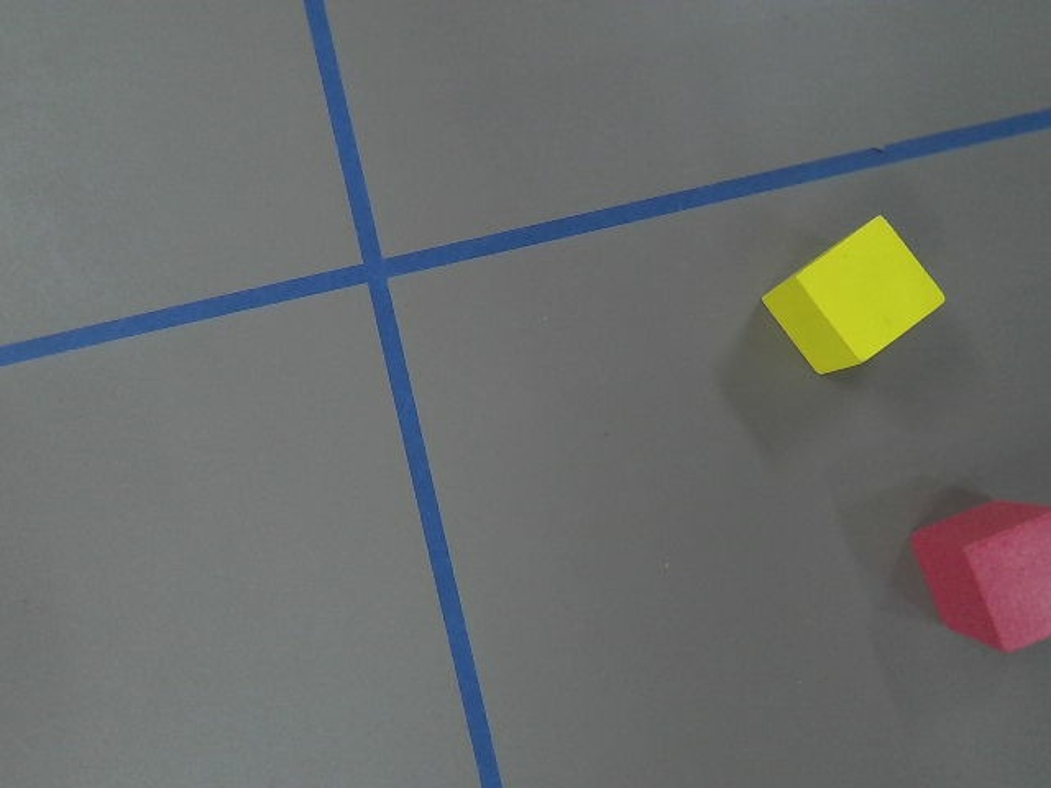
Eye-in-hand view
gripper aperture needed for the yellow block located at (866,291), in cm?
6.6 cm

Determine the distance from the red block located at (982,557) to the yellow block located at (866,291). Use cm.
12.9 cm

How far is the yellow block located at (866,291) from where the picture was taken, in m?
0.342 m

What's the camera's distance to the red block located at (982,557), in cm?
33.9 cm

